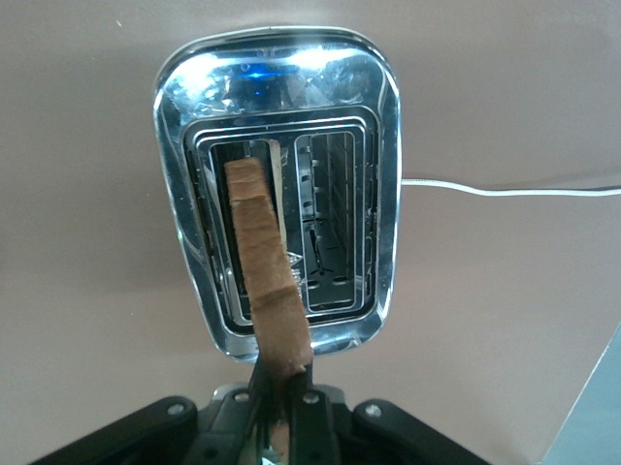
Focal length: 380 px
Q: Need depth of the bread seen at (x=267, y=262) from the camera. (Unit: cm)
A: The depth is 16.2 cm.
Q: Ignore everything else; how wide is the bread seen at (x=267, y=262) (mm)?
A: Close to 20 mm.
